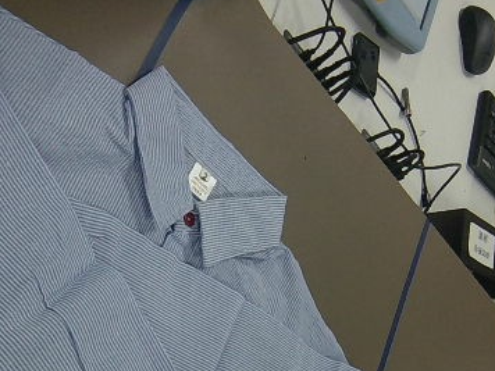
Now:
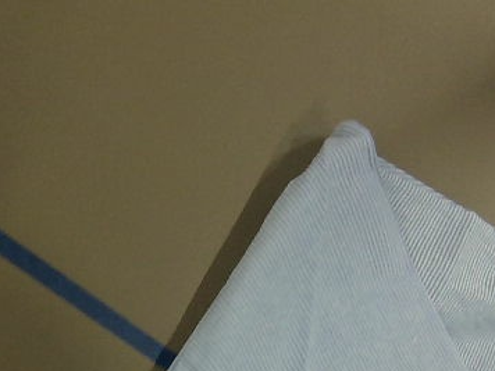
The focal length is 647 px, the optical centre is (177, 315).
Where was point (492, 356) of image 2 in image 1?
[94, 183]
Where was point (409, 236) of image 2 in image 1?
[2, 66]
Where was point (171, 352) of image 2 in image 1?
out of view
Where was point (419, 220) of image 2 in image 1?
[13, 51]
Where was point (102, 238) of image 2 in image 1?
out of view
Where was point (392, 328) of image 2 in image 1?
out of view
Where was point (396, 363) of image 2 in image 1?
out of view
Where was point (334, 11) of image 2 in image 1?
out of view
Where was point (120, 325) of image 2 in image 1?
out of view
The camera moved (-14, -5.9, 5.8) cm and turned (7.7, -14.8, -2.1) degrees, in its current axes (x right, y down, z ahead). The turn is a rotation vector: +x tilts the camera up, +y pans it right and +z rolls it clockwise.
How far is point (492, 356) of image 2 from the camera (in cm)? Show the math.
Same point in image 1: (94, 183)
Lens distortion: small
Without the rotation = (94, 183) rotated by (-7.7, 14.8, 2.1) degrees = (266, 272)
Disparity in x = 266 - 492 = -226 px
Pixels from centre = 266 - 177 = 89 px
Depth = (focal length * move right - pixels from centre * move ahead) / disparity = (647 * (-14) - 89 * 5.8) / (-226) = (-9058 - 516.2) / (-226) = -9574.2 / (-226) = 42.4 cm
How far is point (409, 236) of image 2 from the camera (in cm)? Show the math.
Same point in image 1: (2, 66)
Lens distortion: small
Without the rotation = (2, 66) rotated by (-7.7, 14.8, 2.1) degrees = (184, 165)
Disparity in x = 184 - 409 = -225 px
Pixels from centre = 184 - 177 = 7 px
Depth = (focal length * move right - pixels from centre * move ahead) / disparity = (647 * (-14) - 7 * 5.8) / (-225) = (-9058 - 40.6) / (-225) = -9098.6 / (-225) = 40.4 cm
